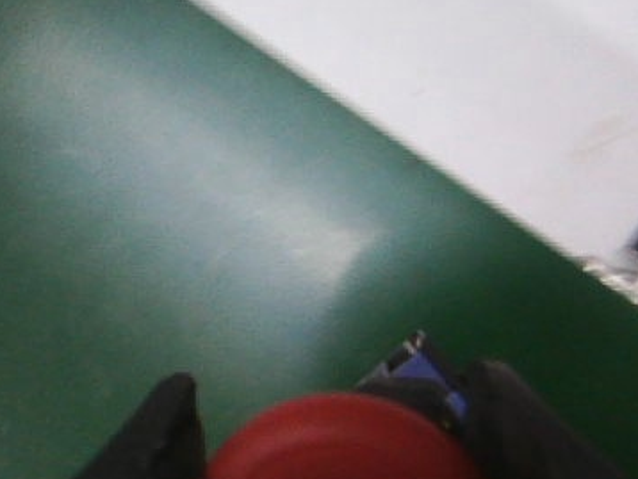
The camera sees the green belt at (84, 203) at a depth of 23.1 cm.
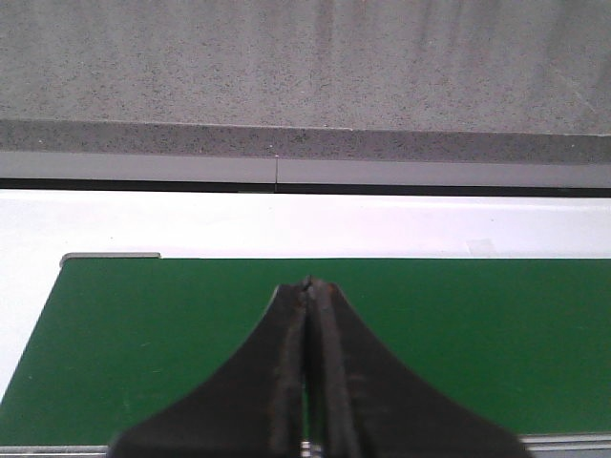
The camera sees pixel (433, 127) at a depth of 51.3 cm.
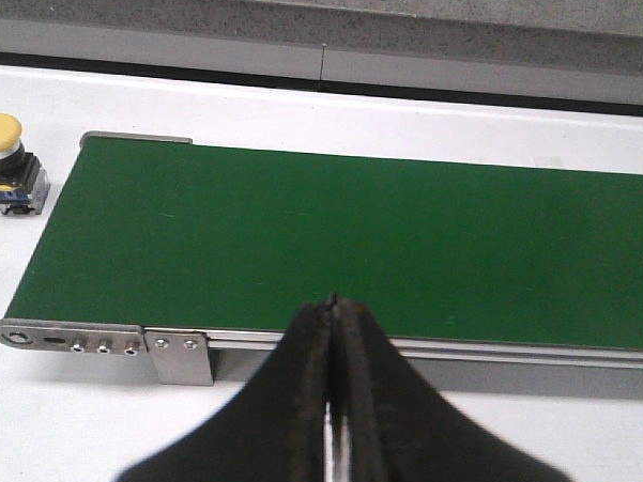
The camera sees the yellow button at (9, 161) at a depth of 38.0 cm.
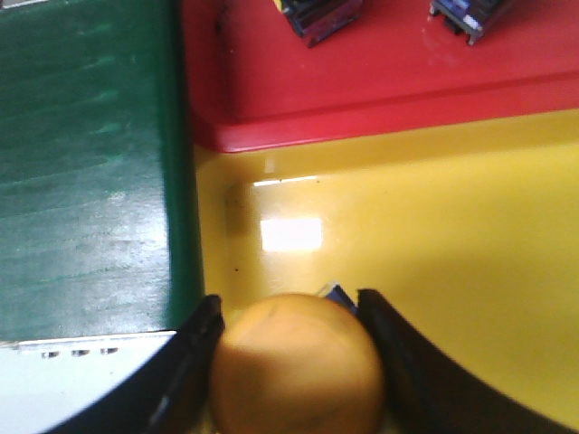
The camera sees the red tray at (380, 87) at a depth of 24.2 cm.
